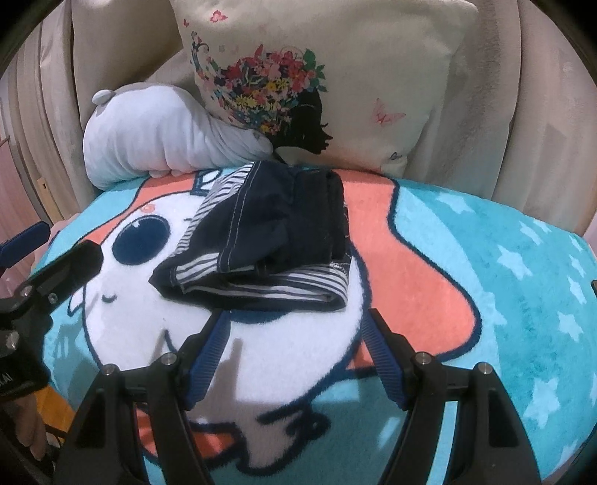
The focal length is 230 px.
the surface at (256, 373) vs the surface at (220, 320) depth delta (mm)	27
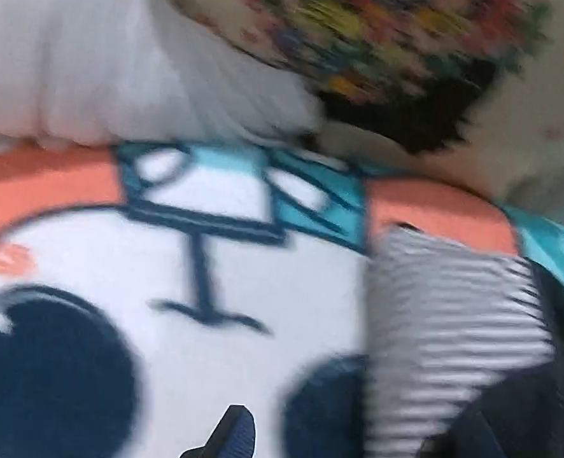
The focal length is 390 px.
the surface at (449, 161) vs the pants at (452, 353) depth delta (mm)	120
